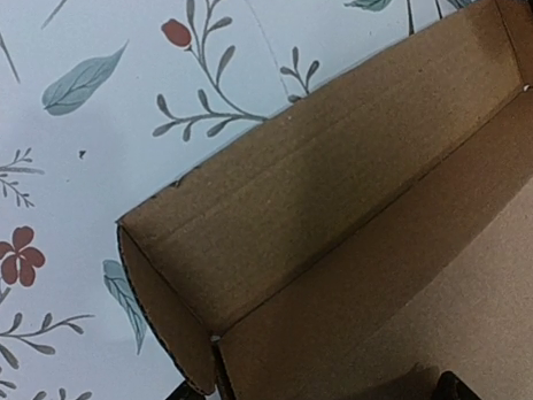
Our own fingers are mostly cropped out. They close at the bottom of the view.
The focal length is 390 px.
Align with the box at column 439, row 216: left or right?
Right

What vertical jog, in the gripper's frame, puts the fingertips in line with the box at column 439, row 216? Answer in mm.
Up by 34mm

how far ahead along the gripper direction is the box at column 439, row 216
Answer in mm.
About 36mm

